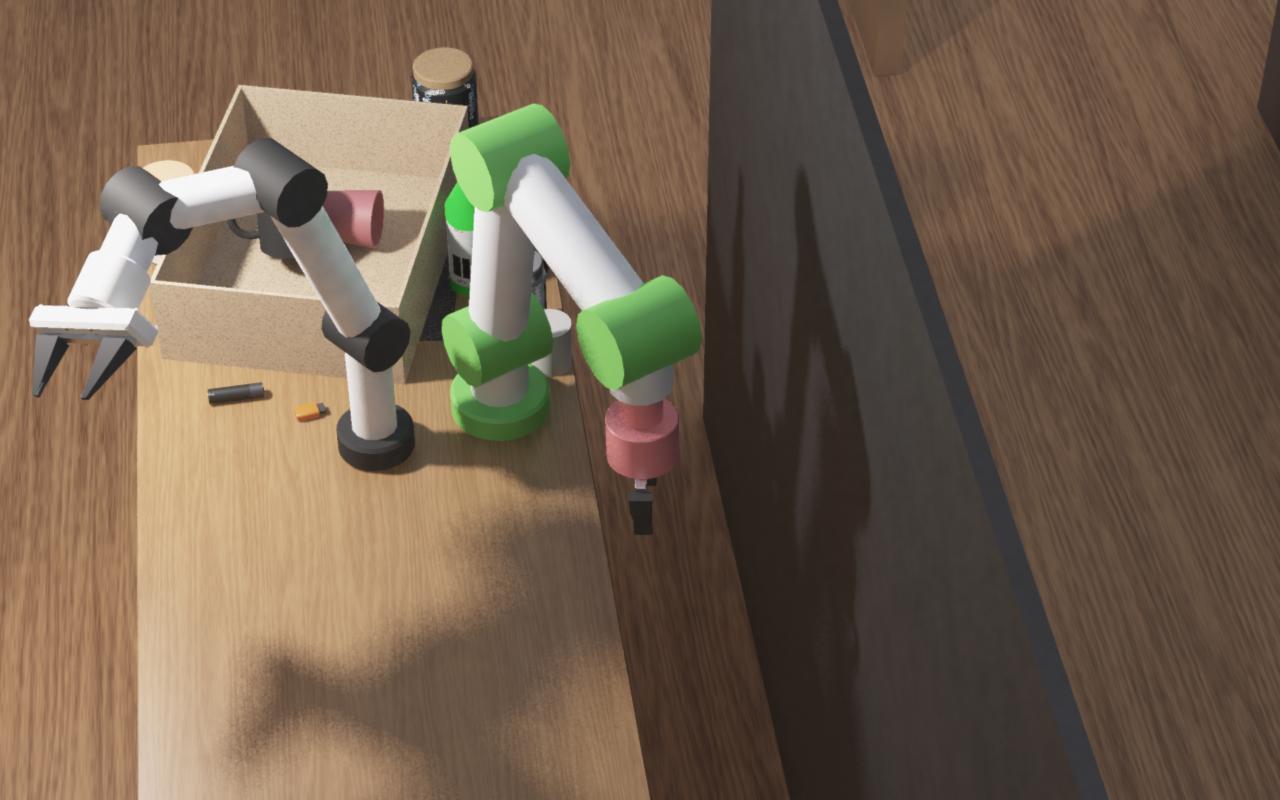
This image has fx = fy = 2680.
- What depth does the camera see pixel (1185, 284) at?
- 427 centimeters.
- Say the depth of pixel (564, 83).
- 467 centimeters.
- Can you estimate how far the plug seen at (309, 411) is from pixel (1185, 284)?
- 170 centimeters.
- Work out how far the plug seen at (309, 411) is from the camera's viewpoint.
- 315 centimeters.
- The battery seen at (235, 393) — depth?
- 317 centimeters.
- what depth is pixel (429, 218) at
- 325 centimeters.
